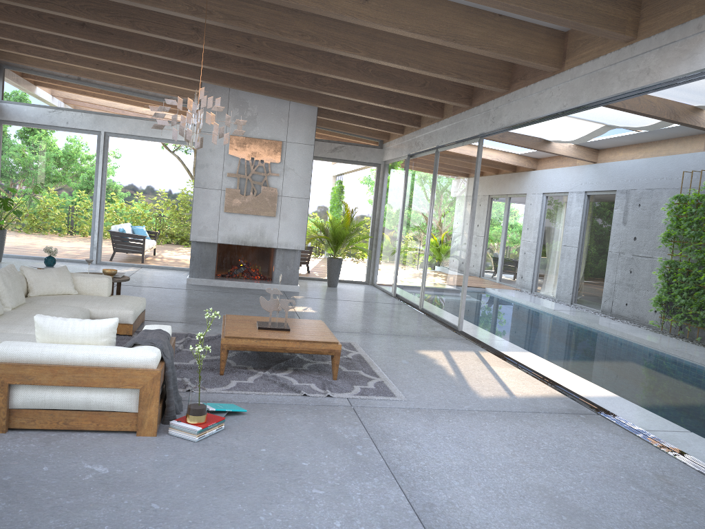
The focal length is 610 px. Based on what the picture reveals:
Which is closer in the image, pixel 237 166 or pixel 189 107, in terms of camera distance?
pixel 189 107

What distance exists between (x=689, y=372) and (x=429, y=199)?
470 centimetres

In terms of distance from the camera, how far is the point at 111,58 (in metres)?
9.67

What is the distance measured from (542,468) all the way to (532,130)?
8.58 metres

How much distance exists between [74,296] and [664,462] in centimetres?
580

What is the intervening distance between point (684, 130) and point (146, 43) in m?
8.58

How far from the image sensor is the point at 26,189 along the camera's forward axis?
12.1m

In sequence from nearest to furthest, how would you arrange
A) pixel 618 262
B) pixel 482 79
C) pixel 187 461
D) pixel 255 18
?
pixel 187 461
pixel 255 18
pixel 482 79
pixel 618 262

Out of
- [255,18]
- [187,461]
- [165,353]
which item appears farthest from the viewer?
[255,18]

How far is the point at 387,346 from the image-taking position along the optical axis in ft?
23.4

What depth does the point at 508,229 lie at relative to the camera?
55.2 feet

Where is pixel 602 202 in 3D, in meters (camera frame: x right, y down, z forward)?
(5.18, -1.28, 12.67)

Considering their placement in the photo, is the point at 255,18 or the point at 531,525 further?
the point at 255,18

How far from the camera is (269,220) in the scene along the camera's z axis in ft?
36.1

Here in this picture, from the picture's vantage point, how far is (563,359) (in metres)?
7.68

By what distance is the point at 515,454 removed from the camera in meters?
4.06

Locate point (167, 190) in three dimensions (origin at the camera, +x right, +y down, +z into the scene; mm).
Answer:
(-3832, -1534, 12656)

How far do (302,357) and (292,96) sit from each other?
558 centimetres

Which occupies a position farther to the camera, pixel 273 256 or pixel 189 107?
pixel 273 256

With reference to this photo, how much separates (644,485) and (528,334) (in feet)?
18.6

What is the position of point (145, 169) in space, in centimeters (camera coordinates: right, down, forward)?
(-425, -194, 1253)

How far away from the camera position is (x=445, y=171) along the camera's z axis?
9.78m

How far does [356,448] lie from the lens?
3.91 m
